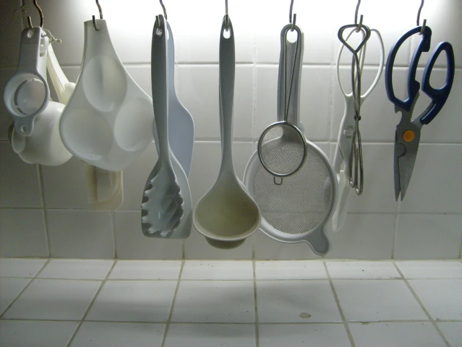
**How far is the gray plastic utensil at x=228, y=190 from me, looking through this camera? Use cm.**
76.7

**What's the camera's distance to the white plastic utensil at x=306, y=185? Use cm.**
79.9

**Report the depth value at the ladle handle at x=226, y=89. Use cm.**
71.8

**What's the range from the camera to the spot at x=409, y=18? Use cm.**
84.0

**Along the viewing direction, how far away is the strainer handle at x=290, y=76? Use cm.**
74.6

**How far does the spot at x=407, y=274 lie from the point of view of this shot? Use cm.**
90.5

